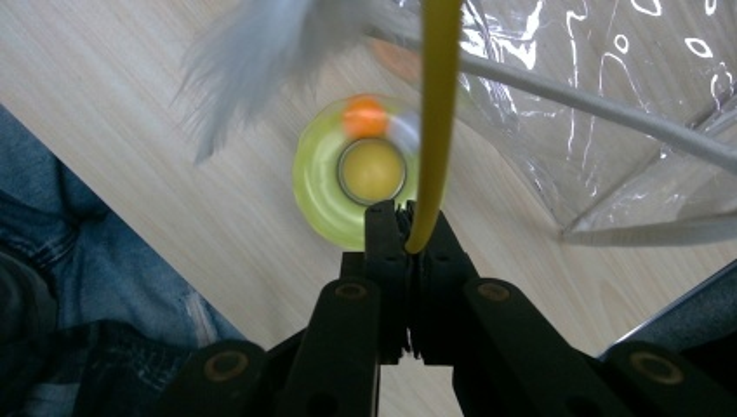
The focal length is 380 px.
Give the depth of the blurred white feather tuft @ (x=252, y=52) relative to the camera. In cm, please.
25.2 centimeters
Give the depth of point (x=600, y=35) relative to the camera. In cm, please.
26.4 centimeters
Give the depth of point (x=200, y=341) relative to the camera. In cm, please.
32.7 centimeters
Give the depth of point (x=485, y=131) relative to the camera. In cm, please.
27.5 centimeters
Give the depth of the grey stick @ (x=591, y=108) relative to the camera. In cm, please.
27.5 centimeters
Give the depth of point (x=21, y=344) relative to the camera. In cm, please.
26.2 centimeters
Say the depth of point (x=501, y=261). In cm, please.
30.1 centimeters
